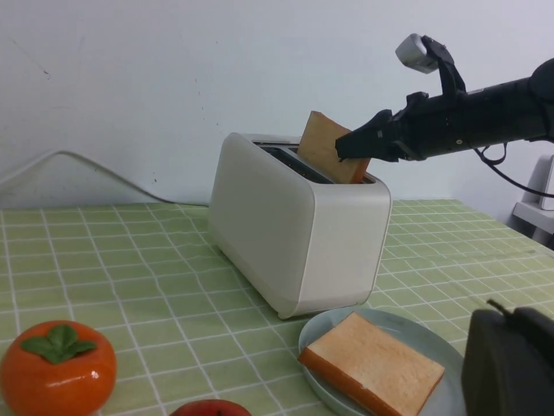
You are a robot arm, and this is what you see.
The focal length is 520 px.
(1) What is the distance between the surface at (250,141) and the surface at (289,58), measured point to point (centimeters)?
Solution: Close to 25.5 cm.
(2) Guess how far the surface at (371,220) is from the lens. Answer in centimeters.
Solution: Close to 57.5 cm.
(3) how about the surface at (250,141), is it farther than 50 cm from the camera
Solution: Yes.
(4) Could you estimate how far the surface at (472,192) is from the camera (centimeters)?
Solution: Its depth is about 119.6 cm.
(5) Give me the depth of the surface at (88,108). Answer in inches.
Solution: It's roughly 29.1 in from the lens.
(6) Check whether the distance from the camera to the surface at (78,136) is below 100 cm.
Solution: Yes.
